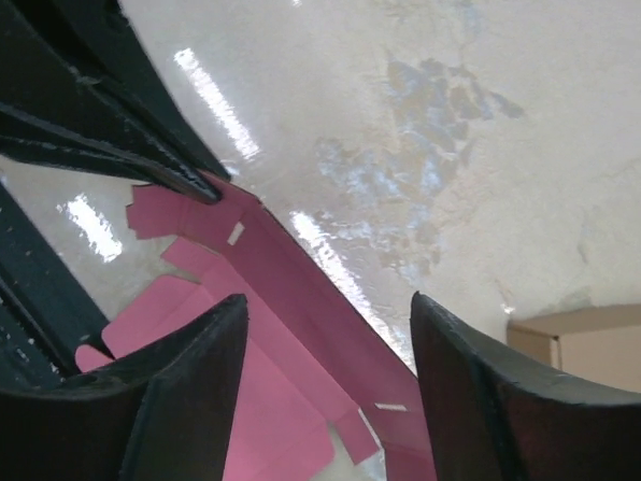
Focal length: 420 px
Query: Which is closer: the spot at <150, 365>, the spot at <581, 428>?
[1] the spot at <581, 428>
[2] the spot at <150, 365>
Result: [1] the spot at <581, 428>
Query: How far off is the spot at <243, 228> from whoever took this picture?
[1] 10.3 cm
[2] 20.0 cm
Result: [2] 20.0 cm
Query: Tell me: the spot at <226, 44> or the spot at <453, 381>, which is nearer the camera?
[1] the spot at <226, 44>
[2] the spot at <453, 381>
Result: [2] the spot at <453, 381>
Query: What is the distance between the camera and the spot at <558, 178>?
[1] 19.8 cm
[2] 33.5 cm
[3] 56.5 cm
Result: [2] 33.5 cm
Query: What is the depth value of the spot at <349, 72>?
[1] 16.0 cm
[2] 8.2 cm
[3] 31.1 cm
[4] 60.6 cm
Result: [3] 31.1 cm
